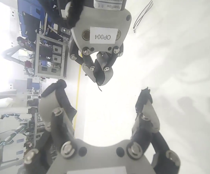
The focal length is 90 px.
What's the length of the vector from the surface at [181, 9] to the surface at [195, 61], in centimetres? Answer in JSON.
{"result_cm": 14.7}
In three-dimensional space, how far apart are the surface at [84, 23] and the surface at [32, 100], in centimetres? Answer in JSON.
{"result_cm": 590.4}
quick check: the surface at [32, 100] or the surface at [181, 9] closer to cam? Answer in JSON.
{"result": "surface at [181, 9]"}
